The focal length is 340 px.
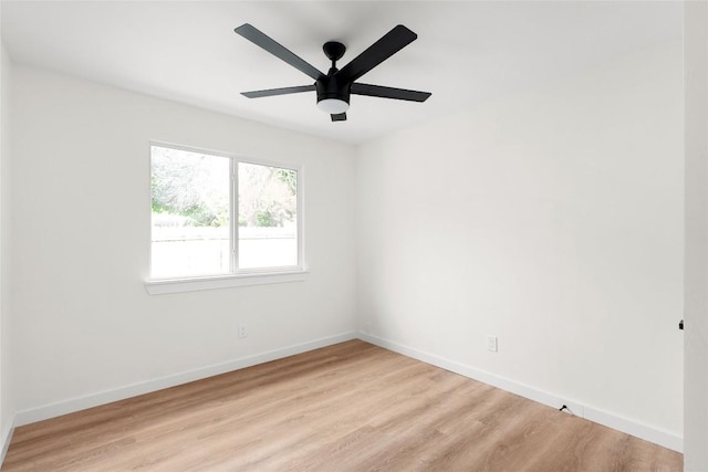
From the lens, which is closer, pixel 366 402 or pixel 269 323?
pixel 366 402

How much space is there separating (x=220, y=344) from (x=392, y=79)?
2.71 m

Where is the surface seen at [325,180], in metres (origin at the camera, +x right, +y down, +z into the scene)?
(-0.33, -0.65, 3.93)

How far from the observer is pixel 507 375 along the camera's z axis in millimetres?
2781

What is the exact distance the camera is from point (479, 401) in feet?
8.48

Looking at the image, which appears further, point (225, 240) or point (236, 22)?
point (225, 240)

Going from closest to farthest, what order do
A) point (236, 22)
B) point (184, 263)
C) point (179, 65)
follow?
point (236, 22), point (179, 65), point (184, 263)

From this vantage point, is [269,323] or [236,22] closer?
[236,22]

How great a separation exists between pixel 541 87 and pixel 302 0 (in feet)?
6.26

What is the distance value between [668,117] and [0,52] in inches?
154

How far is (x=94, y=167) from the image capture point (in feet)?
8.25

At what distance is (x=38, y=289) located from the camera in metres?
2.31

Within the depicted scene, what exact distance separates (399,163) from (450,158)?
2.09 feet

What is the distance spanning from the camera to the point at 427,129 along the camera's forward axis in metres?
3.37

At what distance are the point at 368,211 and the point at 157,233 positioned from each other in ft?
7.27

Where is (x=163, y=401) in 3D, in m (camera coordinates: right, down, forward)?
(-1.46, 1.27, 2.58)

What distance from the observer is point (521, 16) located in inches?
70.1

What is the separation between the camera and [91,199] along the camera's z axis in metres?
2.50

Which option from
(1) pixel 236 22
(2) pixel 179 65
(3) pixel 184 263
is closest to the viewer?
(1) pixel 236 22

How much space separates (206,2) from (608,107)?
2.53 meters

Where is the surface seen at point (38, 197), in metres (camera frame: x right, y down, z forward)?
(-2.17, -0.27, 2.32)

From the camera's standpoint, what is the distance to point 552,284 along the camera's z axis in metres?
2.52

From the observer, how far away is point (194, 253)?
10.0ft
